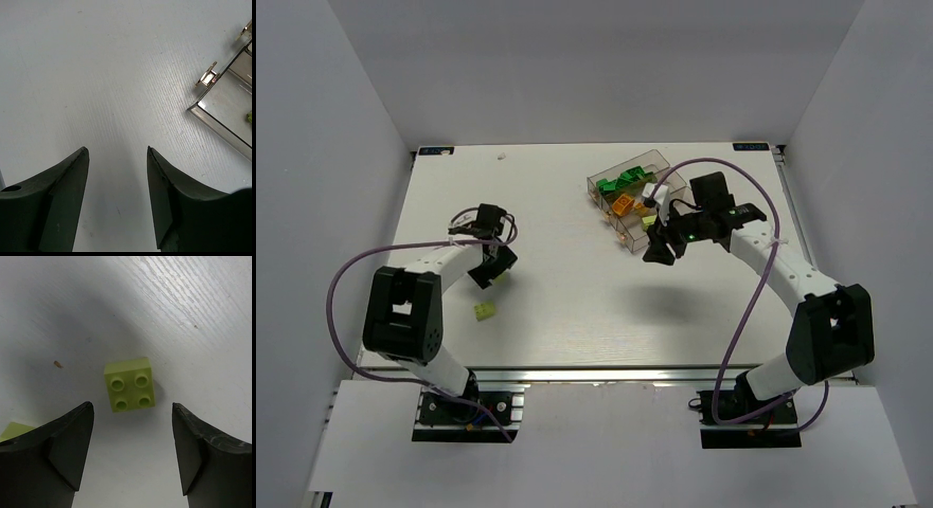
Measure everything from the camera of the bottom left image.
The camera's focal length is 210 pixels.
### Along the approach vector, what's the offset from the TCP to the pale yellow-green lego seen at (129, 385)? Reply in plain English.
In the pointing direction, the distance still to close between the jaws and the pale yellow-green lego seen at (129, 385) is 0.6 cm.

